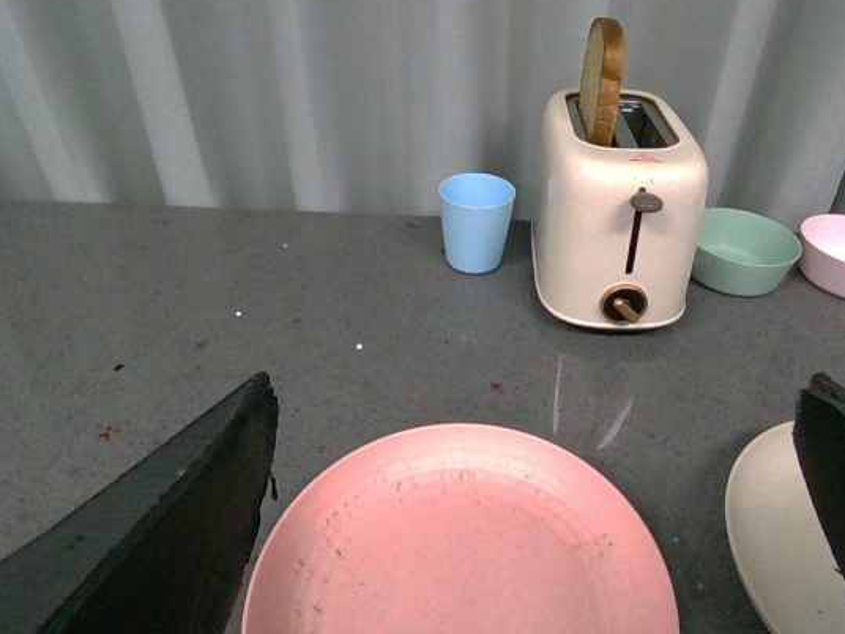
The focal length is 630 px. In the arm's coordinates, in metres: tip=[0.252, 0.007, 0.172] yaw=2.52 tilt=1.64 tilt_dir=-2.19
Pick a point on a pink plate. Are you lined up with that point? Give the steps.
Pink plate: pixel (464, 541)
Where the gripper would land, going straight down: below the image
Gap right in the image ≈ -0.011 m
Gap up in the image ≈ 0.190 m
Image right, in the arm's axes = (cos(yaw), sin(yaw)) = (cos(2.52), sin(2.52)) = (-0.813, 0.582)
Image up, in the arm's axes = (-sin(yaw), cos(yaw)) = (-0.582, -0.813)
Move = gap right * image right + gap up * image up = -0.011 * (-0.813, 0.582) + 0.190 * (-0.582, -0.813) = (-0.102, -0.161) m
New position = tip + move = (0.252, 0.007) + (-0.102, -0.161) = (0.150, -0.154) m
Length of the move = sqrt((-0.102)^2 + (-0.161)^2) = 0.191 m
Lined up (within 0.02 m)? 0.191 >= 0.02, so no
